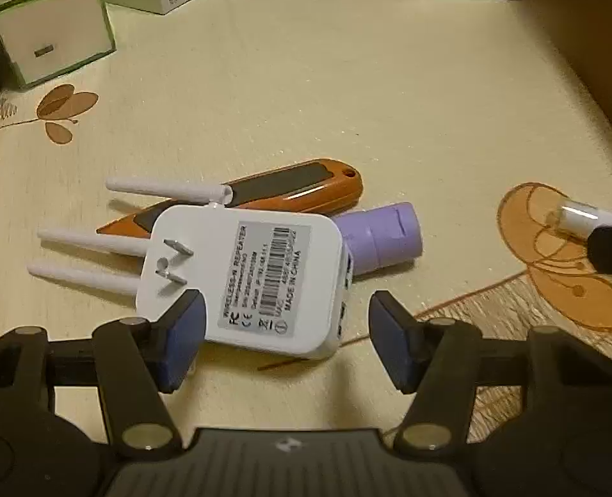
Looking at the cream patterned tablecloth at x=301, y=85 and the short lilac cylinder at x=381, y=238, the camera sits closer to the short lilac cylinder.
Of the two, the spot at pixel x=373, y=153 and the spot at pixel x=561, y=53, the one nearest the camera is the spot at pixel x=373, y=153.
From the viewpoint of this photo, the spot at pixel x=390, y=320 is 5.0 in away.
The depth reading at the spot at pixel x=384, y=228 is 8.8 in.
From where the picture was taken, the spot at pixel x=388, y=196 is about 10.7 in away.
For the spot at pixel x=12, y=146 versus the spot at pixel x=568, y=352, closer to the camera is the spot at pixel x=568, y=352.
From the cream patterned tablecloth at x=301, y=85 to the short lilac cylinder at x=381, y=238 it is 6.6 in.
